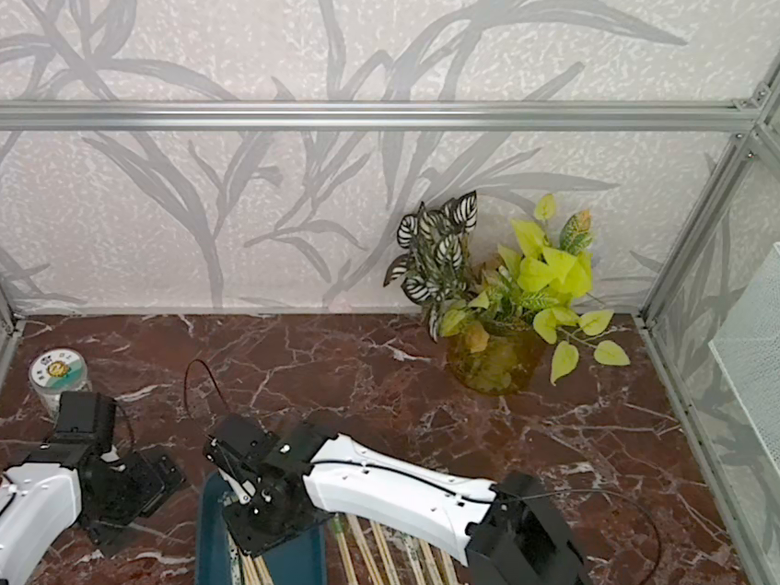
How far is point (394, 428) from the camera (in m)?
1.08
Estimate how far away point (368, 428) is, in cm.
107.8
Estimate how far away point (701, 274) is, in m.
1.14
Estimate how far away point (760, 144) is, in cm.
96.6
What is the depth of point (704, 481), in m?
1.02
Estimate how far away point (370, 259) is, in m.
1.19
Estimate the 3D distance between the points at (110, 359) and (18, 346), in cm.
17.4
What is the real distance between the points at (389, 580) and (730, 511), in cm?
55.3
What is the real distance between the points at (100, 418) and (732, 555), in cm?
86.4
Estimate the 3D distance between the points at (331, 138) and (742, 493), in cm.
82.7
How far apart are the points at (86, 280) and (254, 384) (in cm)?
37.0
